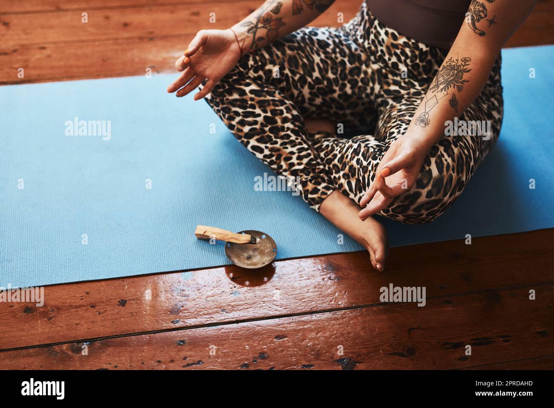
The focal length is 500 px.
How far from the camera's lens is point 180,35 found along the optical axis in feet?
5.87

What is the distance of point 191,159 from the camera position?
132 centimetres

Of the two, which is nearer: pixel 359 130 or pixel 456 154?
pixel 456 154

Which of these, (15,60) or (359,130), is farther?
(15,60)

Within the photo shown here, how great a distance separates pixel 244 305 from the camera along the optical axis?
1.02 m

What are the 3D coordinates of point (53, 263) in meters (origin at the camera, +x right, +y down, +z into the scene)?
(-0.47, 0.13, 1.06)

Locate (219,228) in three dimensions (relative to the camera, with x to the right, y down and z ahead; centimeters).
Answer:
(-13, 6, 111)

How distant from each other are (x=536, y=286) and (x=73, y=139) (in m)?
1.20

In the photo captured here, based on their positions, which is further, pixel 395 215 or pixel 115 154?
pixel 115 154

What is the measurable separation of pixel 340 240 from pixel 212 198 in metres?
0.33

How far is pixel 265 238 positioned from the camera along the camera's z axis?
112 cm

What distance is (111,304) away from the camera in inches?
39.4

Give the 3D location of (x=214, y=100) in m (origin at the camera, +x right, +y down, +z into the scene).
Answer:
(-0.15, -0.25, 1.19)

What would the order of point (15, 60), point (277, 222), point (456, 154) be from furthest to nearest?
point (15, 60) → point (277, 222) → point (456, 154)

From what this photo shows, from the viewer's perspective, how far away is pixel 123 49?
5.58 ft

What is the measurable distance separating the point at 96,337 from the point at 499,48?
3.14 ft

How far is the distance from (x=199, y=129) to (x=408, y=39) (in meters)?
0.61

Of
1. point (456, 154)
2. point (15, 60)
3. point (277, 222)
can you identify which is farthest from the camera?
point (15, 60)

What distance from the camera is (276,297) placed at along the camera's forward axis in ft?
3.40

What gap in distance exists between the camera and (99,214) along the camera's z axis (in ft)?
3.80

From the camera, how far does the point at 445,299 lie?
105cm

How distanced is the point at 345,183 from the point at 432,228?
0.83ft

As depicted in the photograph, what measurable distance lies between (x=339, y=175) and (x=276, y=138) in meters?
0.17
